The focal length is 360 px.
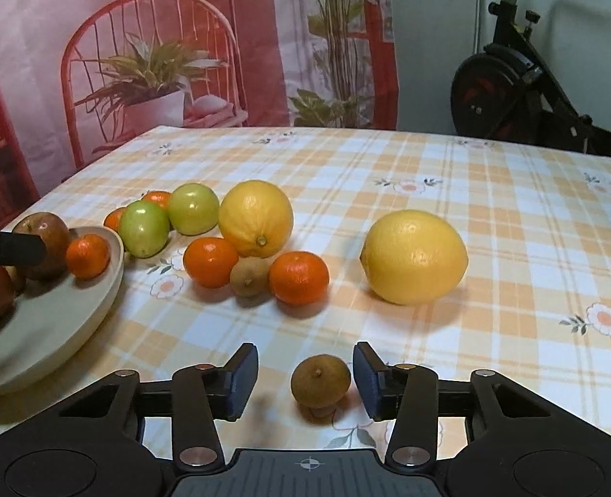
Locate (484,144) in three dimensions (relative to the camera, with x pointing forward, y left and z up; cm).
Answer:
(42.9, -23.9, 14.2)

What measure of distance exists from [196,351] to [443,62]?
63.10 inches

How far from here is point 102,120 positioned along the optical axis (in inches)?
25.91

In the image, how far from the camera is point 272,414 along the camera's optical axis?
16.7 cm

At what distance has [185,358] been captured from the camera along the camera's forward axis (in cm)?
20.1

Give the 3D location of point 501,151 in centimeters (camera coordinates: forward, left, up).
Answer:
(40.5, -25.1, 12.7)

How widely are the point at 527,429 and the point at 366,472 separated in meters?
0.035

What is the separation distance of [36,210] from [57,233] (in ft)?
0.877

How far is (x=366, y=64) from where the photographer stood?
93.8cm

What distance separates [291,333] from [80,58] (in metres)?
0.728

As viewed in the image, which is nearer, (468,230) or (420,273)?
(420,273)

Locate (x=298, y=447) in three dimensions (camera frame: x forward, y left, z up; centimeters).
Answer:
(14.9, 0.3, -9.2)

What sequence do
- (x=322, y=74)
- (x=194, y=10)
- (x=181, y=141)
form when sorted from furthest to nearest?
(x=322, y=74)
(x=194, y=10)
(x=181, y=141)

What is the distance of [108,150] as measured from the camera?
2.297 feet

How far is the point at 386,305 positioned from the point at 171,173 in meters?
0.356

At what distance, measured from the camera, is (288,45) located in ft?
2.659

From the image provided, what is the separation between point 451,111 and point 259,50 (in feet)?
3.233

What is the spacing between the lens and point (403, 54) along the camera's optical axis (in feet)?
4.339

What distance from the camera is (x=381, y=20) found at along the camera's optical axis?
0.891 meters

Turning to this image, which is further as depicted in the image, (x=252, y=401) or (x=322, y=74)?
(x=322, y=74)

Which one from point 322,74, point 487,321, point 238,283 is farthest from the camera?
point 322,74

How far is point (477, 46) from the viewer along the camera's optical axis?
1329mm

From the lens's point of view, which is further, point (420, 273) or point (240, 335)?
point (240, 335)
